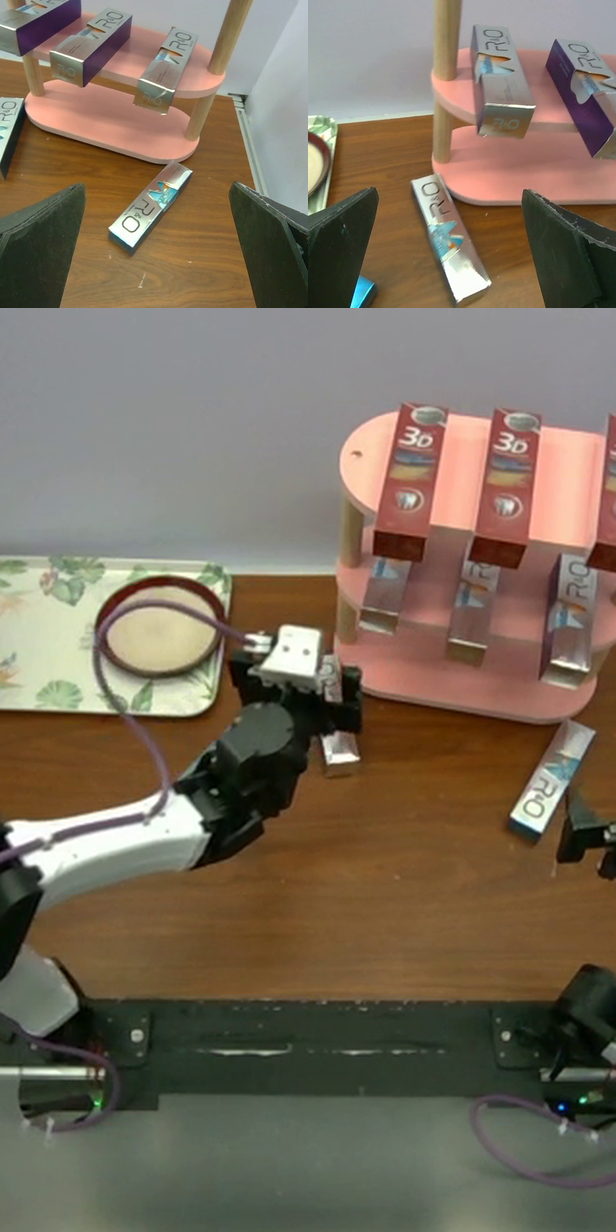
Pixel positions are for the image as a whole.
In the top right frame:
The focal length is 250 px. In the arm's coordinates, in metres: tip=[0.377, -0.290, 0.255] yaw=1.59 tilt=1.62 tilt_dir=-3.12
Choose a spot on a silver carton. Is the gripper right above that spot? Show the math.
Silver carton: at (448, 246)
Where the gripper would land: (441, 306)
Offset right in the image ≈ 0.007 m
Offset up in the image ≈ 0.060 m
Image right, in the arm's axes = (cos(yaw), sin(yaw)) = (cos(1.59), sin(1.59)) = (-0.019, 1.000)
Image up, in the arm's axes = (-sin(yaw), cos(yaw)) = (-1.000, -0.019)
Move = offset right × image right + offset up × image up = 0.007 × (-0.019, 1.000) + 0.060 × (-1.000, -0.019) = (-0.060, 0.006) m
New position = tip + move = (0.377, -0.290) + (-0.060, 0.006) = (0.317, -0.284) m
Length of the move = √((-0.060)² + 0.006²) = 0.060 m
Lined up (within 0.02 m)? 0.060 ≥ 0.02, so no
